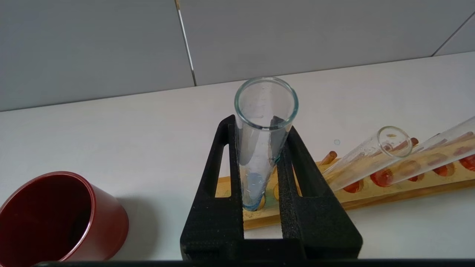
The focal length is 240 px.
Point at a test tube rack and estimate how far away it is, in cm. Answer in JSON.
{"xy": [363, 194], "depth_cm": 21.2}
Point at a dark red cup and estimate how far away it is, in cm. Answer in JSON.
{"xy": [65, 220], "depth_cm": 26.1}
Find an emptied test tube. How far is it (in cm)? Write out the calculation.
Pixel: (386, 147)
Edges: (360, 144), (374, 172)
Size in pixels = √((374 - 360)² + (172 - 144)²) = 31 px
Real size ≈ 1.8 cm
Depth = focal length · real size / size in pixels = 240 · 1.8 / 31 = 13.9 cm
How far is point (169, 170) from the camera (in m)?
0.319
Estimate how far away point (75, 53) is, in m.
0.295
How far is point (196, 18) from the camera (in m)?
0.277
